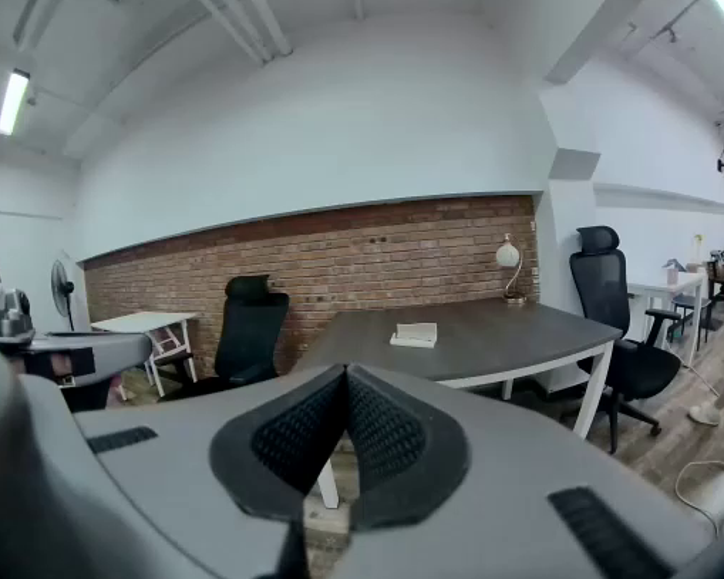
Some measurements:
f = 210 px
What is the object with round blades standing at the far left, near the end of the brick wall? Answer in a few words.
A black standing fan
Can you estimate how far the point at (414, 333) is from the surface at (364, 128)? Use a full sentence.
A straight line from the surface at (364, 128) to the point at (414, 333) would be 1196 mm long.
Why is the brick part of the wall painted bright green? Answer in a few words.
It isn't green; it's reddish-brown.
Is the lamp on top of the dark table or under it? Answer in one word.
On
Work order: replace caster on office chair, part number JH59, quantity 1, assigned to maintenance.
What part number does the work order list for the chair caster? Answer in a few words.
JH59
